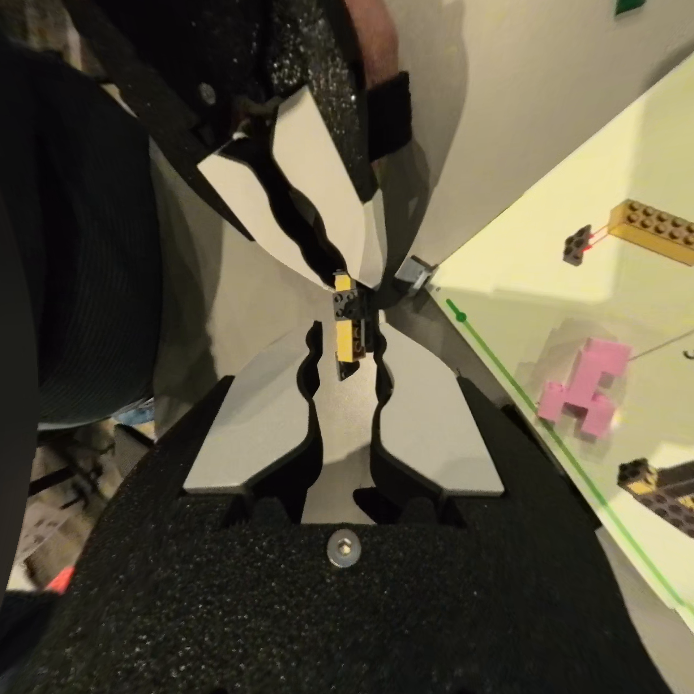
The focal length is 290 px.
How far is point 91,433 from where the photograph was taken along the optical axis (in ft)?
5.947

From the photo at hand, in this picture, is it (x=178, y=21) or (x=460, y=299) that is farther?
(x=460, y=299)

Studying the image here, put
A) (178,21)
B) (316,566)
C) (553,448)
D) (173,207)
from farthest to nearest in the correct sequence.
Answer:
(173,207) > (553,448) > (178,21) > (316,566)

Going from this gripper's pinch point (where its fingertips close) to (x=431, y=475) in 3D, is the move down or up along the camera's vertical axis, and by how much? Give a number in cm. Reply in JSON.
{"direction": "down", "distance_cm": 3.8}

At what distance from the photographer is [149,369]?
0.284 meters

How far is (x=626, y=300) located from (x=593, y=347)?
26 millimetres

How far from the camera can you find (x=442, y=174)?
14.5 cm

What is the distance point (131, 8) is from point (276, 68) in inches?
1.77

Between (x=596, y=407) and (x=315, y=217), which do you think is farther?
(x=315, y=217)

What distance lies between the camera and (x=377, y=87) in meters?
0.105

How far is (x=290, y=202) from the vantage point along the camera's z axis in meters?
0.142

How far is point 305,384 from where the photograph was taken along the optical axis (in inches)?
3.80

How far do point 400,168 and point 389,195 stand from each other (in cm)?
1.4

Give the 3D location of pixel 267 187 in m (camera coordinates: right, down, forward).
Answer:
(-0.034, -0.069, 0.125)

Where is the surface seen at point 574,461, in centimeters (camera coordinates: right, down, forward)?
(10.6, 5.4, 13.6)

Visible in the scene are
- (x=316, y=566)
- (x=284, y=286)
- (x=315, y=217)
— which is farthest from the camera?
(x=284, y=286)

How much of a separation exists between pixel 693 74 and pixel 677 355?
10.1 cm

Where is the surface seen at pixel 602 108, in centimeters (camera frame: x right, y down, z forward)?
(10.0, -9.4, 11.5)

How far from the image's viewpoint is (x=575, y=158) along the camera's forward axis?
0.121 metres

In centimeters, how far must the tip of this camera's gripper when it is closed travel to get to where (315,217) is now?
7.2

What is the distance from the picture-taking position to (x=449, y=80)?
136 millimetres

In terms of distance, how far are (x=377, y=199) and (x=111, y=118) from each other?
0.249 metres

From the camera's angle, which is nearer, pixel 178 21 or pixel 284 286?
pixel 178 21

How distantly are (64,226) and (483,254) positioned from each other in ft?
0.862

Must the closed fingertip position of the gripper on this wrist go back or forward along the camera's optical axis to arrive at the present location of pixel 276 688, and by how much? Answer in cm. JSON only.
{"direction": "back", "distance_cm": 10.7}

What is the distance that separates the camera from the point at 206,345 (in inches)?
9.89

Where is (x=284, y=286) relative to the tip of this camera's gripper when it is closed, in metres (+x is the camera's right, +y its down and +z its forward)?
(-0.044, -0.032, 0.059)
